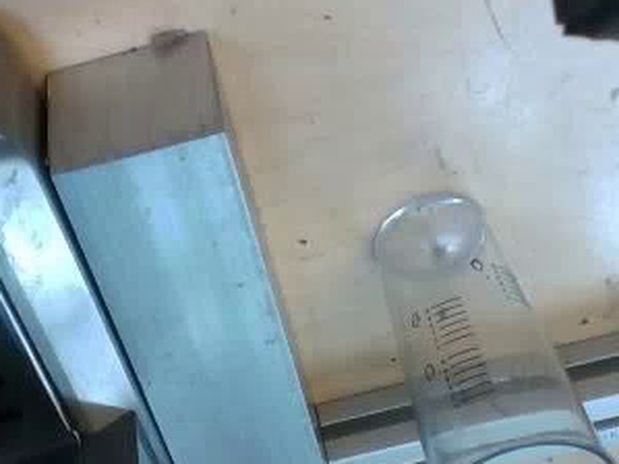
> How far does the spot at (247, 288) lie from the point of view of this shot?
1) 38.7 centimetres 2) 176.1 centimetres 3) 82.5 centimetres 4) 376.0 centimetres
1
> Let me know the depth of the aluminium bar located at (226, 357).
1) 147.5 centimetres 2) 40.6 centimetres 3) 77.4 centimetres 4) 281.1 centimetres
2
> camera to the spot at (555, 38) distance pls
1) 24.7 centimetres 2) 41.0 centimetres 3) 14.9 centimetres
2
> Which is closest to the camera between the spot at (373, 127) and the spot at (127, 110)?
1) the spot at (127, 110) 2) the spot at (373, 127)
1
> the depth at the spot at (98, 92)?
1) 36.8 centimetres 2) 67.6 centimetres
1
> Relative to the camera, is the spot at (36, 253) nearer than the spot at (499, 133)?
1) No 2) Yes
2
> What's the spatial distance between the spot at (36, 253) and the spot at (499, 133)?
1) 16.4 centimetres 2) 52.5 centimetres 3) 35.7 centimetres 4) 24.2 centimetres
1
